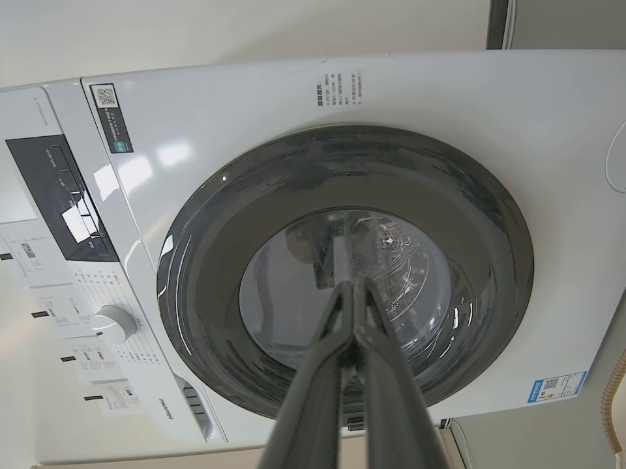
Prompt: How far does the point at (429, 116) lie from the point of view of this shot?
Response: 26.9 cm

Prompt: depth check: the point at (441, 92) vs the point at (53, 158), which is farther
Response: the point at (53, 158)

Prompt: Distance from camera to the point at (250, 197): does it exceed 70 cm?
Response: no

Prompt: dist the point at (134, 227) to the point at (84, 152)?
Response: 7.8 cm

